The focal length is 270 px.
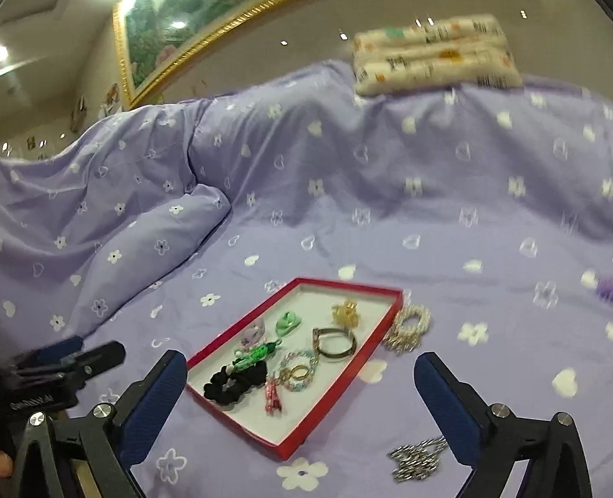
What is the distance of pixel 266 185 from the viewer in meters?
0.769

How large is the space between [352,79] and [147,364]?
84.0 centimetres

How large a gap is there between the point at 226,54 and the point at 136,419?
1283 millimetres

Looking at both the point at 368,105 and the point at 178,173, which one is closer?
the point at 368,105

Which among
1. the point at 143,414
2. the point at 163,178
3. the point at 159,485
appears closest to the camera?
the point at 143,414

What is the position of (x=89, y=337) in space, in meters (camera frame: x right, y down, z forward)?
(-0.523, 0.199, 0.477)

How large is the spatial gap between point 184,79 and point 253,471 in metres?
1.511

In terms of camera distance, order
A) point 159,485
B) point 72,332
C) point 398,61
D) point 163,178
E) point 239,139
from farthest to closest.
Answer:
point 163,178
point 239,139
point 398,61
point 72,332
point 159,485

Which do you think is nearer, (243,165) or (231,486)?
(231,486)

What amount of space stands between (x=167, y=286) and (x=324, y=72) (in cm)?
74.6

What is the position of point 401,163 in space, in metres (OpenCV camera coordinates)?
(0.218, -0.200, 0.583)

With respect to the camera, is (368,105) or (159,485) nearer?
(159,485)

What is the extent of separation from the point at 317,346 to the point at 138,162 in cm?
90.6

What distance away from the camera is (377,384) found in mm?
268

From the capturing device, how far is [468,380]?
0.764 ft

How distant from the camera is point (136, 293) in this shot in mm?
621

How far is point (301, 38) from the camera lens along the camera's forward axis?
0.766m

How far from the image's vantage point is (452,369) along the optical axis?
25.5 cm

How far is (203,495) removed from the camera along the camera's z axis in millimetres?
156

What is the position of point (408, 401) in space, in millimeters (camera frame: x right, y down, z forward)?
(107, 154, 236)

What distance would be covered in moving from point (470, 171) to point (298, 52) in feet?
2.309

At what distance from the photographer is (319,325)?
407 mm

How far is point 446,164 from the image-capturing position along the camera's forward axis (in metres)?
0.541
